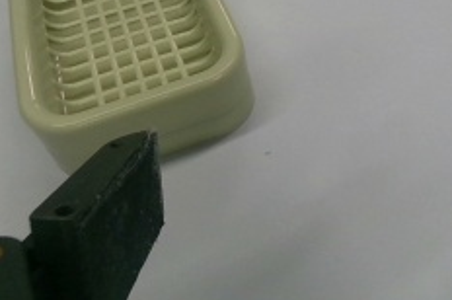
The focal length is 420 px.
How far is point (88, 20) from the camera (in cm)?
19.7
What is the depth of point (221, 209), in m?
0.159
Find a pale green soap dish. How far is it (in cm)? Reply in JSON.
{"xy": [129, 53], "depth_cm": 18.3}
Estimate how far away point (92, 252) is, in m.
0.068
